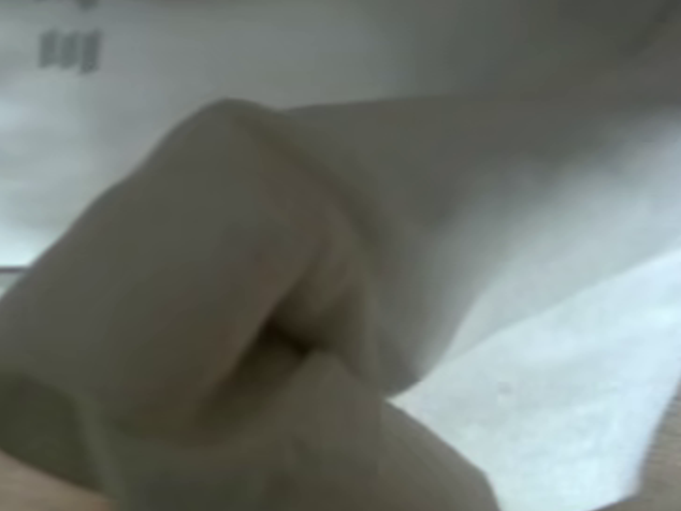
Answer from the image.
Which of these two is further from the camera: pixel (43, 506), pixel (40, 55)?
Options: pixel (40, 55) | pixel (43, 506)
pixel (43, 506)
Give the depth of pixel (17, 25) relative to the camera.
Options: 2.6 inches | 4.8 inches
4.8 inches
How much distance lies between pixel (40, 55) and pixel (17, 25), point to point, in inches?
0.3 inches
